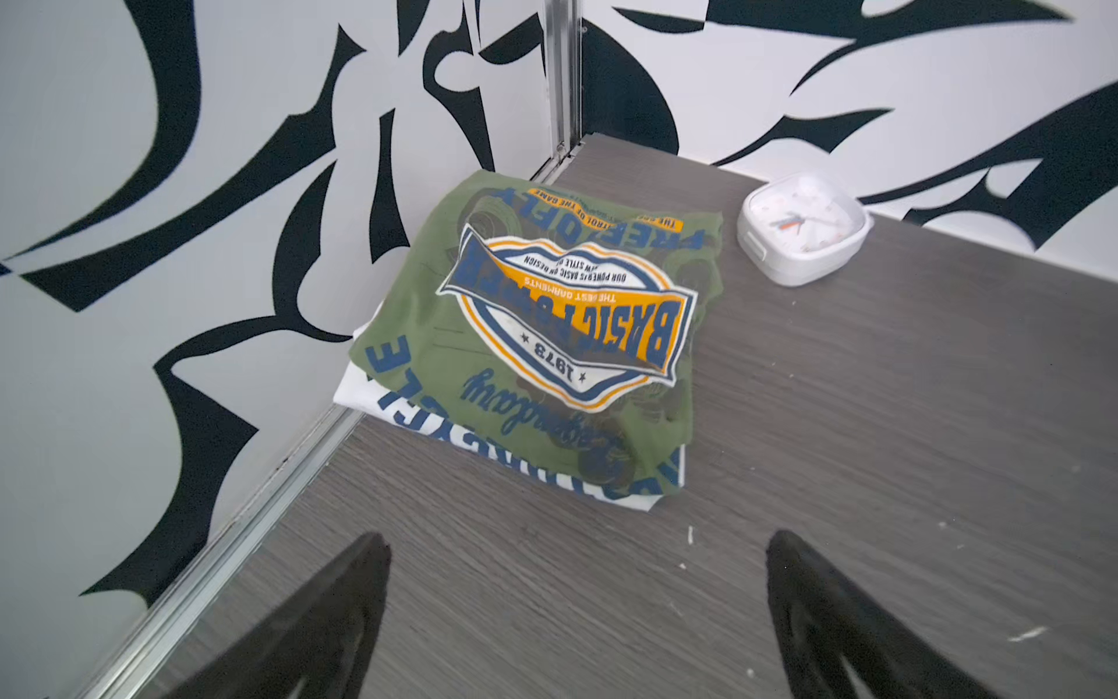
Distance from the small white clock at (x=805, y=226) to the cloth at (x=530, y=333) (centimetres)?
The distance is about 27.2 centimeters.
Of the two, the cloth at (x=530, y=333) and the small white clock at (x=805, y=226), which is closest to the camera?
The cloth sits closer.
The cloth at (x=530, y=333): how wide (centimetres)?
About 21.5 centimeters, judging by the image.
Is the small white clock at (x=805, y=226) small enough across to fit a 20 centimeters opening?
yes
